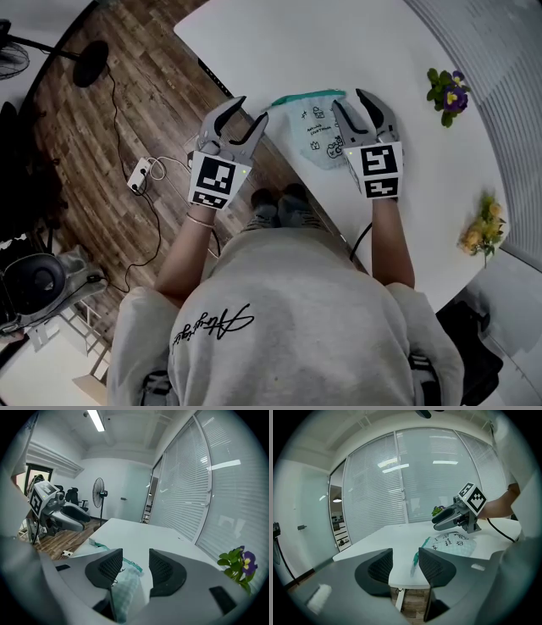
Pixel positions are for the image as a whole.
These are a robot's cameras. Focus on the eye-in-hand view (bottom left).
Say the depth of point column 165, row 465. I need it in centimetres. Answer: Point column 165, row 465 appears at a camera distance of 103.5 centimetres.
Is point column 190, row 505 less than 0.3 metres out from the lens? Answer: No.
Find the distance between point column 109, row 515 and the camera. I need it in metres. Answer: From where the picture was taken, point column 109, row 515 is about 2.362 metres away.
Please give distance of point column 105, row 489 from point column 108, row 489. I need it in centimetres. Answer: Taking depth into account, point column 105, row 489 and point column 108, row 489 are 10.0 centimetres apart.
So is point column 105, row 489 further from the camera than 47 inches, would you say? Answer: Yes.
